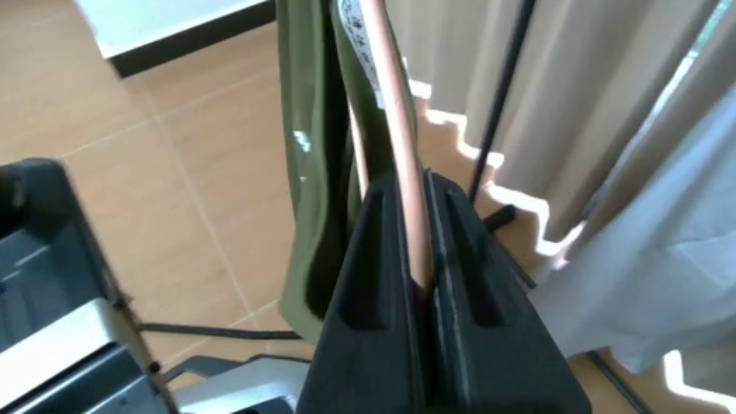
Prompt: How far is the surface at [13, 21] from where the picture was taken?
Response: 6.0 feet.

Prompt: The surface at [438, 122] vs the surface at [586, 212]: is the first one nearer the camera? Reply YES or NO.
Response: NO.

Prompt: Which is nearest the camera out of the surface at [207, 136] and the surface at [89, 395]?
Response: The surface at [89, 395].

